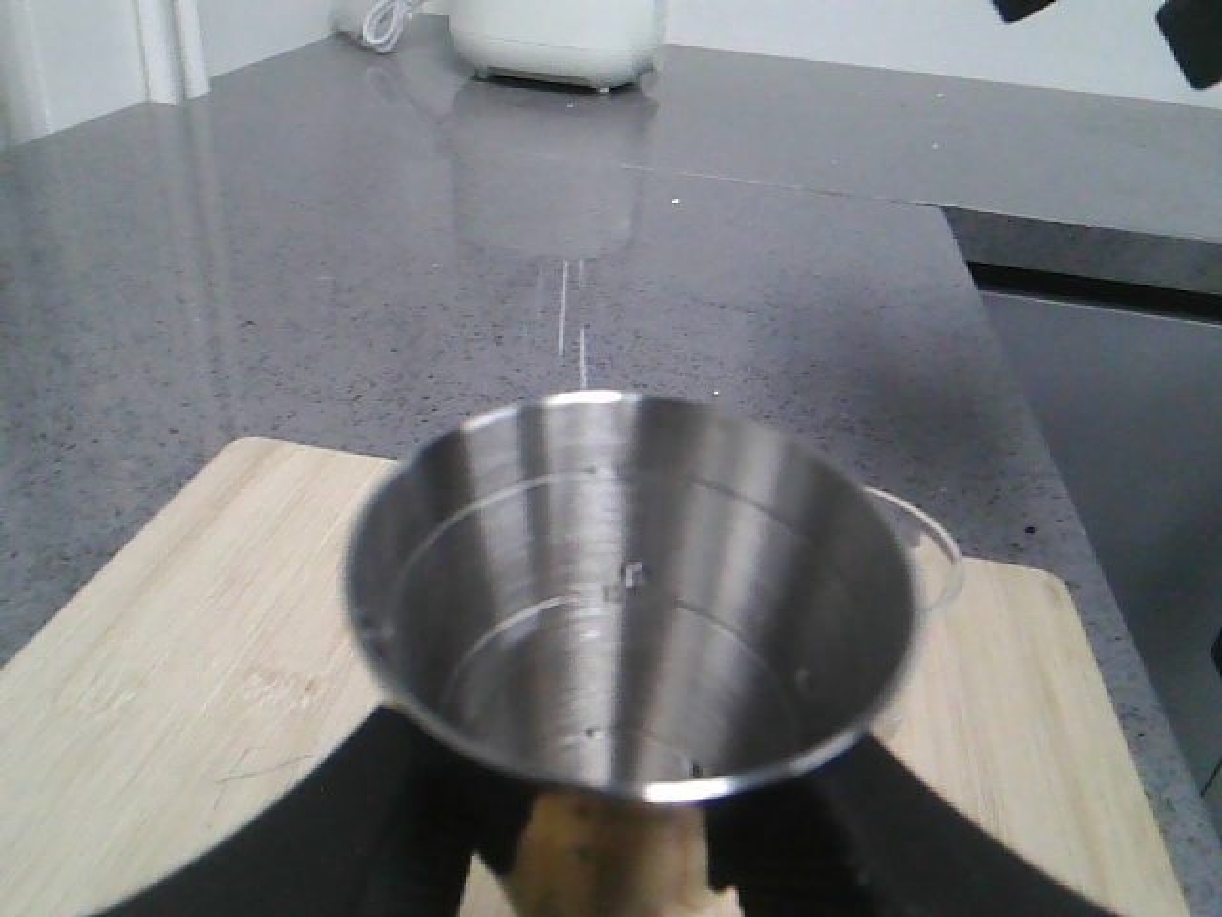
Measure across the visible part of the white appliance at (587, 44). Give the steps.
True span ≈ 20.2 cm
Edge pixels: (455, 44), (659, 44)
Apparent span = 659 − 455 = 204 px
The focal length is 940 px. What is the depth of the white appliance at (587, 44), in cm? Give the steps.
Distance from the camera = focal length × true span / apparent span = 940 × 20.2 / 204 = 93.1 cm
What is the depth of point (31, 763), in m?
0.21
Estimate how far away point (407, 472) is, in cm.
8.9
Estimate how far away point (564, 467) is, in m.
0.10
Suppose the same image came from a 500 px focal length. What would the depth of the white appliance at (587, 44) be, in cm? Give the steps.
Distance from the camera = focal length × true span / apparent span = 500 × 20.2 / 204 = 49.5 cm
